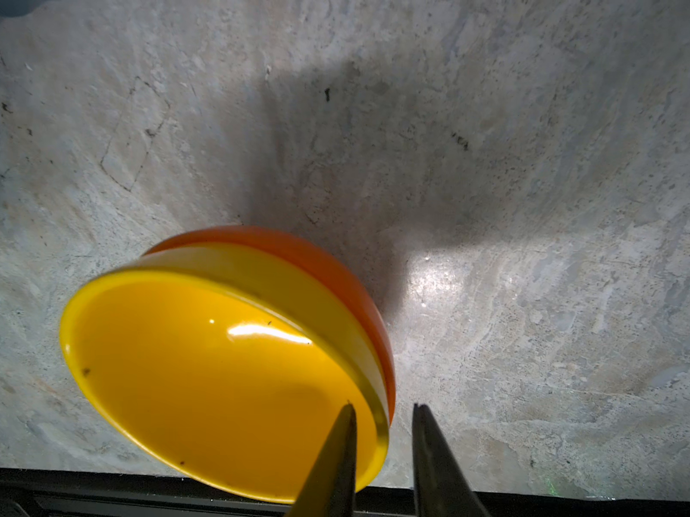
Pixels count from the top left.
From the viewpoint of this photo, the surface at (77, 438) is 28.7 centimetres away.
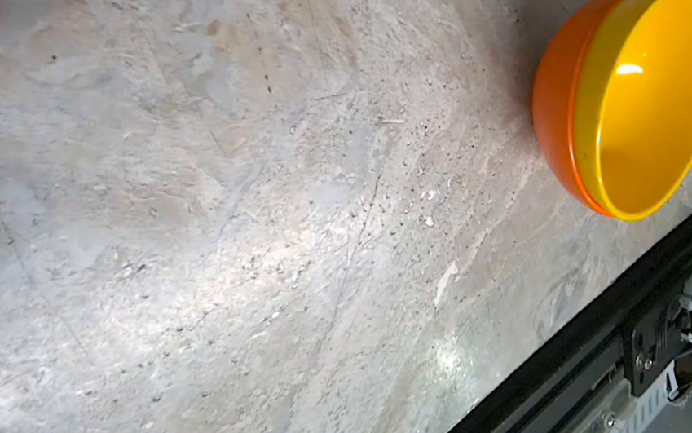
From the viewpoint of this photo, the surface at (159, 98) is 20.4 centimetres away.
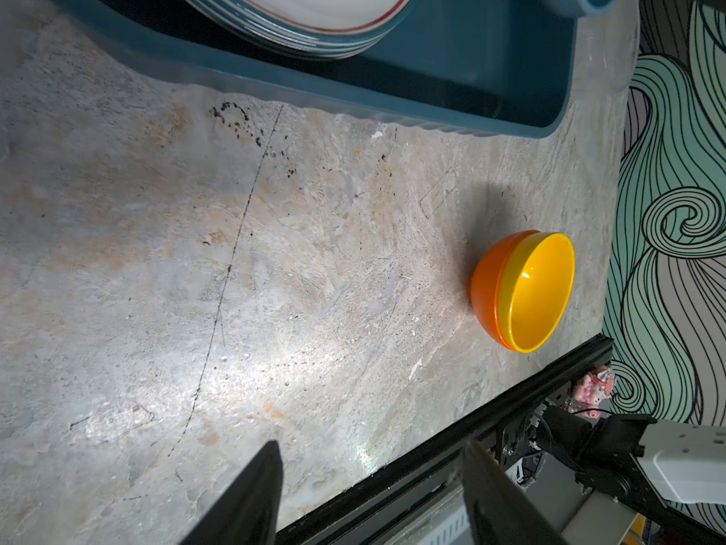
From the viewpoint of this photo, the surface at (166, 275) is 17.9 centimetres away.
